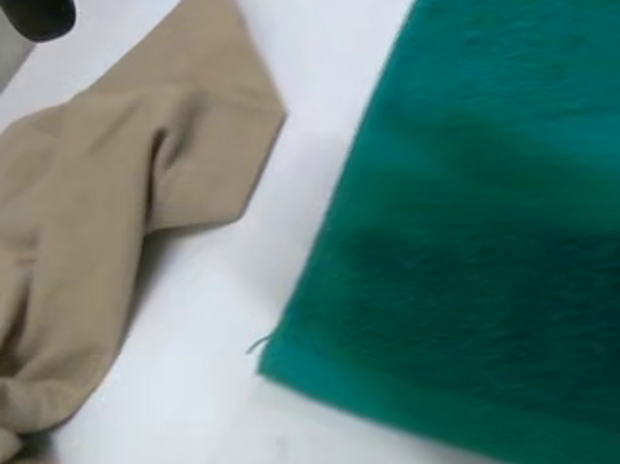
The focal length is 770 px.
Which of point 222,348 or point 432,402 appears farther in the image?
point 222,348

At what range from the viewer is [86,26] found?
631 millimetres

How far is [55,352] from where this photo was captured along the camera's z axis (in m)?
0.342

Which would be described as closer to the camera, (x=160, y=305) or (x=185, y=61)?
(x=160, y=305)

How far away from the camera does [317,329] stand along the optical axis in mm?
254

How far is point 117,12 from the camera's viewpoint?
1.947 feet

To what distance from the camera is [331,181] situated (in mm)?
289

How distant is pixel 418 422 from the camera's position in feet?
0.702

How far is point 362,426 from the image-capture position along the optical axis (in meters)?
0.227

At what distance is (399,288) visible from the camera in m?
0.240

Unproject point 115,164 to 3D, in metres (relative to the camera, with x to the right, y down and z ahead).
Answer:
(-0.082, -0.029, 0.325)

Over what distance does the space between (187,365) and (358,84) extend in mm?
130

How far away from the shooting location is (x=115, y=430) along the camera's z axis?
30.6 centimetres

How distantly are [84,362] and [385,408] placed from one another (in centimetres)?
16.2

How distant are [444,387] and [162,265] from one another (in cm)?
16.4

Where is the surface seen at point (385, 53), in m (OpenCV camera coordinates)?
(0.031, -0.072, 0.305)

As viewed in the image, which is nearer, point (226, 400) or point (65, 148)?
point (226, 400)

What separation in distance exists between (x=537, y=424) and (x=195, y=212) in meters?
0.176

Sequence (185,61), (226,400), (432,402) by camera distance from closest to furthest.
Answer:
(432,402) < (226,400) < (185,61)

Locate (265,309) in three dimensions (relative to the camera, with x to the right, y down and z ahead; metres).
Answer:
(-0.016, 0.028, 0.280)

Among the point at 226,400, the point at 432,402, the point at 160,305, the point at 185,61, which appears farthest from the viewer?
the point at 185,61

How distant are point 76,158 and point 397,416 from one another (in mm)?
203

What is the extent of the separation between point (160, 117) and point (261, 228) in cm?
6.6
